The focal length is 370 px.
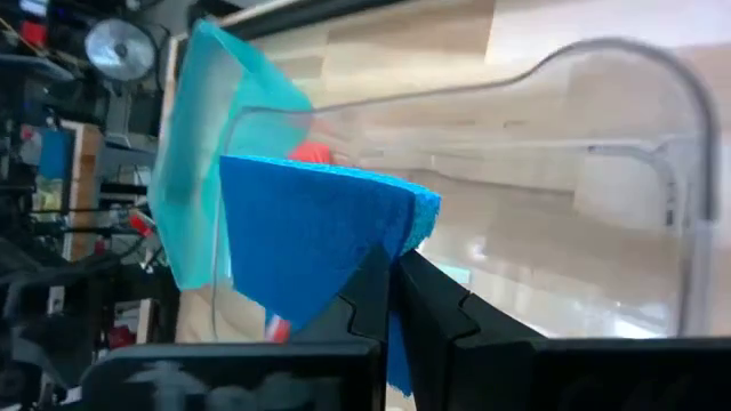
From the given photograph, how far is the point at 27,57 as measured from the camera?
3437 millimetres

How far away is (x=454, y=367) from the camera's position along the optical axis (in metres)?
0.060

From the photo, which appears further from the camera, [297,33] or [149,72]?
[149,72]

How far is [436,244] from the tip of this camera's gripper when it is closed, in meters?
0.157

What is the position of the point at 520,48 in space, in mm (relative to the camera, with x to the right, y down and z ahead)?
(97, -95, 227)

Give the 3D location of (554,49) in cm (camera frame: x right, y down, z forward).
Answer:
(11.2, -8.9, 21.4)

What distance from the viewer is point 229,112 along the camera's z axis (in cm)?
48.6

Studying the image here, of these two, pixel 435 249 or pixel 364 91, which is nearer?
pixel 435 249

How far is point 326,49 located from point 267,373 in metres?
0.364

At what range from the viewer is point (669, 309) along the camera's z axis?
17.1 cm

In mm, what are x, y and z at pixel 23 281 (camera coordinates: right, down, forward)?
(-311, 72, 338)

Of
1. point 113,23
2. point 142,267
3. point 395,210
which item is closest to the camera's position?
point 395,210

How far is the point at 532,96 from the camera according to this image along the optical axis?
0.220 meters

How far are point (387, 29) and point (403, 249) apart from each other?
0.833ft

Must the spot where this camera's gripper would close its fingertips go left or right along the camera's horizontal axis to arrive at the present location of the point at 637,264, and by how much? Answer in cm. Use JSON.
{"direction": "right", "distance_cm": 12.4}

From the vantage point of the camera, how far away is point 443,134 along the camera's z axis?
262 millimetres

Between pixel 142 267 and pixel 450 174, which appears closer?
pixel 450 174

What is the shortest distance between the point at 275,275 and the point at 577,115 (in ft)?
0.590

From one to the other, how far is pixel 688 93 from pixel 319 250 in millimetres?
185

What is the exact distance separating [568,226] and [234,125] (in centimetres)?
38.9

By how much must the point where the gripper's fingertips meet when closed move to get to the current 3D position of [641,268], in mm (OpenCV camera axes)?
(125, 14, 70)

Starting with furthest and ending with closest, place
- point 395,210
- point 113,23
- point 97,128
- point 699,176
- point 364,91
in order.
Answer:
point 113,23
point 97,128
point 364,91
point 699,176
point 395,210

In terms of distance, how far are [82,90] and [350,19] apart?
448.8cm

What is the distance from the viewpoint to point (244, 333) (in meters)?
0.441

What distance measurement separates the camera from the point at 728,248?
159 mm

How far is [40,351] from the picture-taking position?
1.100 feet

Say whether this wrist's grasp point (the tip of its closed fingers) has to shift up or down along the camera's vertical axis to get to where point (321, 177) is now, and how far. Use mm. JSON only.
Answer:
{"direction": "up", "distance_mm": 27}
